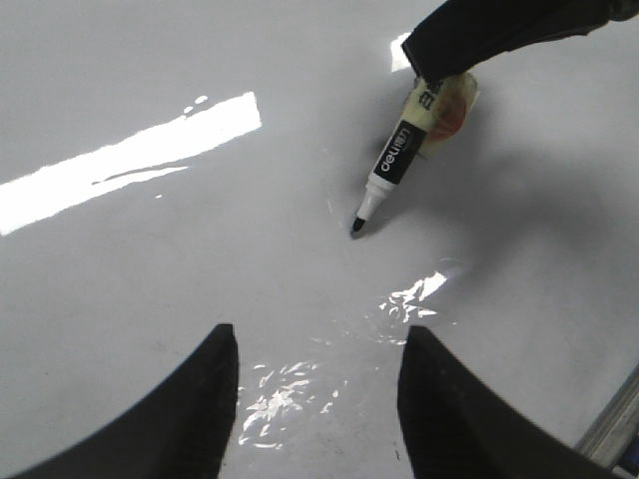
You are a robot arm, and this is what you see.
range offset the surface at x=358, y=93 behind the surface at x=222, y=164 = 5.0 centimeters
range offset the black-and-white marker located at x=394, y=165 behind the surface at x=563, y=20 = 4.4 centimeters
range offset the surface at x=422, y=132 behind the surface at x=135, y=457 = 17.2 centimeters
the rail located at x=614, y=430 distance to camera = 26.3 centimeters
